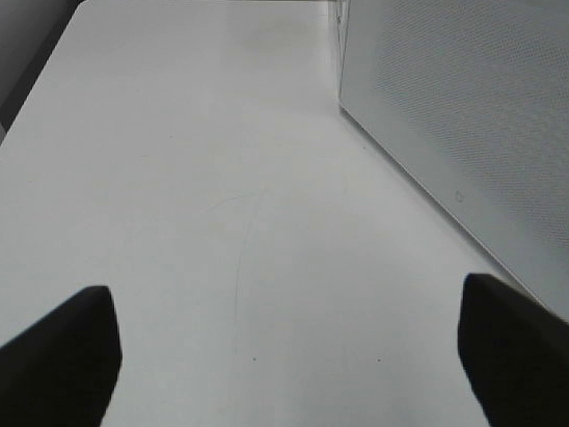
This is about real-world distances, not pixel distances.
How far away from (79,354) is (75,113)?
0.511 m

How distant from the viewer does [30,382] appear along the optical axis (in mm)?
85

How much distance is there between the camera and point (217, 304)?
1.336 ft

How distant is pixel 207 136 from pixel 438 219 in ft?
0.809

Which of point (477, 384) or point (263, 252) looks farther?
point (263, 252)

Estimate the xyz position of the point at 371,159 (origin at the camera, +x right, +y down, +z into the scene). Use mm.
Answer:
(87, -54, 512)

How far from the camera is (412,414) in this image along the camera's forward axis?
35.4 cm

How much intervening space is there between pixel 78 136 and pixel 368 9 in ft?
1.037

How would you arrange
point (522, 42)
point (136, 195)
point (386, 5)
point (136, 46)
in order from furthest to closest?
1. point (136, 46)
2. point (136, 195)
3. point (386, 5)
4. point (522, 42)

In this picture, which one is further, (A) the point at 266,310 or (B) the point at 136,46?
(B) the point at 136,46

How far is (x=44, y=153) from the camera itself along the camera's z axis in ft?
1.703

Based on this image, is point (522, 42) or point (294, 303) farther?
point (294, 303)

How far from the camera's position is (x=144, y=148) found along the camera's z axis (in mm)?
522

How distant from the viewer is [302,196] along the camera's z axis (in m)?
0.480

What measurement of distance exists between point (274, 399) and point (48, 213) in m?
0.266

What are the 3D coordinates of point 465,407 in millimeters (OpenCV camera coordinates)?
(124, 133, 357)

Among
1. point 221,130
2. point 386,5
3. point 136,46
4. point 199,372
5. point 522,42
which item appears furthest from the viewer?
point 136,46

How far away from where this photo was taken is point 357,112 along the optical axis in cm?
53.6

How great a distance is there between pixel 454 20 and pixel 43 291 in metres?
0.377

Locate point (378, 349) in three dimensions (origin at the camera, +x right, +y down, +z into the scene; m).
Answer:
(0.070, 0.101, 0.384)

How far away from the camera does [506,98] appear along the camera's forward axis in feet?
1.162

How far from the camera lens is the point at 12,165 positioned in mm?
508

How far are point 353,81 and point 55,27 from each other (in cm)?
44.8
